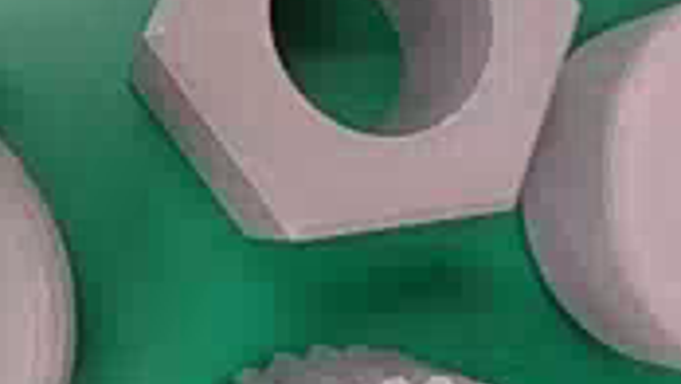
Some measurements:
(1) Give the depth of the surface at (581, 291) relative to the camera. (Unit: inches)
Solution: 8.7 inches.
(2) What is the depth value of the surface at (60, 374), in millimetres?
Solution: Looks like 149 millimetres.
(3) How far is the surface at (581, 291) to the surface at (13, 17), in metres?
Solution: Estimated: 0.157 metres.
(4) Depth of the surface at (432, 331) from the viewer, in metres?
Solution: Approximately 0.230 metres.
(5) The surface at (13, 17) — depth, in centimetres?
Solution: I'd estimate 19.8 centimetres.
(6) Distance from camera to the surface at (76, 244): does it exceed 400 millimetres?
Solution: No.
